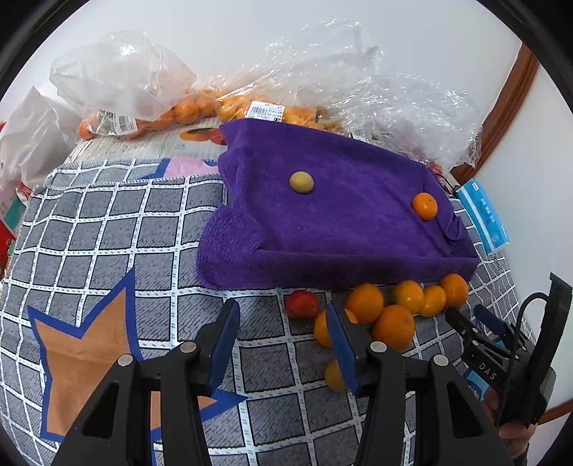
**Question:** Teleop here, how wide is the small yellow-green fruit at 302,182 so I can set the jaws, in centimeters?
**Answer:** roughly 2.7 cm

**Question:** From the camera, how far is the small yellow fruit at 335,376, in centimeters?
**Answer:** Looks like 12.8 cm.

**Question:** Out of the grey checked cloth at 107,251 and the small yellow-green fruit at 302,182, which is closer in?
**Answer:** Pretty sure it's the grey checked cloth.

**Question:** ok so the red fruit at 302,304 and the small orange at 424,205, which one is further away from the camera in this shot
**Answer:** the small orange

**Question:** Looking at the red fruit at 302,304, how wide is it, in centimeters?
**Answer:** It's about 2.5 cm across.

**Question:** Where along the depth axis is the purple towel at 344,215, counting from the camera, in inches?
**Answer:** It's about 9.2 in away.

